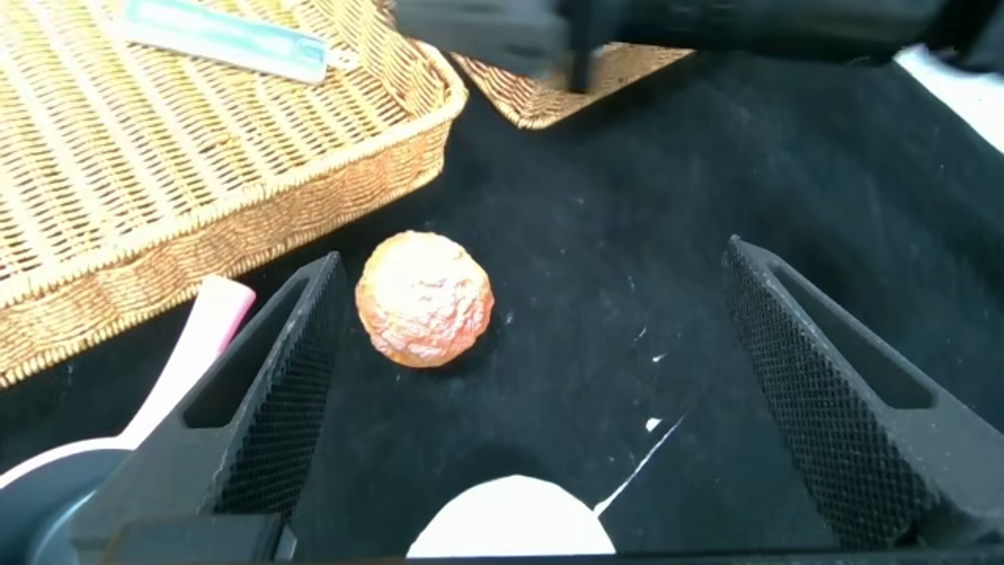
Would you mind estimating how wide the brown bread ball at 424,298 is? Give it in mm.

About 72 mm

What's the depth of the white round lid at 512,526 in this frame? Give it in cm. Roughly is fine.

About 23 cm

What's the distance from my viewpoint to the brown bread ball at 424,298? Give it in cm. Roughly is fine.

About 25 cm

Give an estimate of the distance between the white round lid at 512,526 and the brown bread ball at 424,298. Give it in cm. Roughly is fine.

About 11 cm

